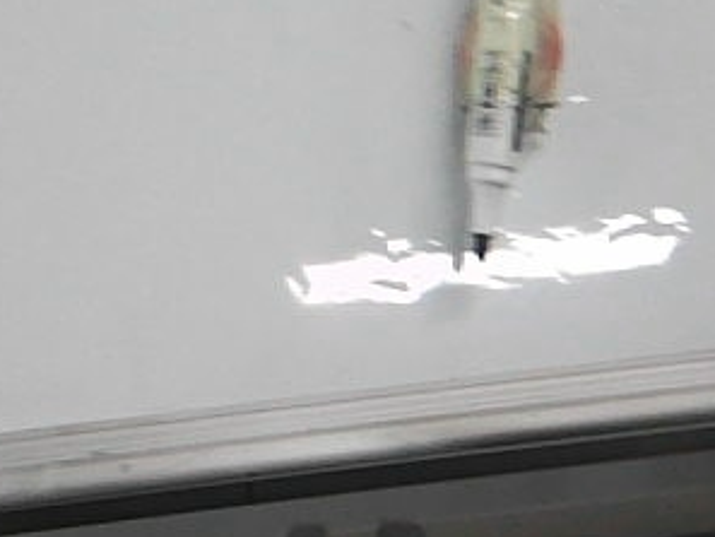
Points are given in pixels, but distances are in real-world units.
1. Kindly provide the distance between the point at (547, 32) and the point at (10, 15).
0.149 m.
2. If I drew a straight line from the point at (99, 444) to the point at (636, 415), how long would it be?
0.150 m.
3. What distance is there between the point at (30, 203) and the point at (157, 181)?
0.035 m.
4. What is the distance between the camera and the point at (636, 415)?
0.337 m.
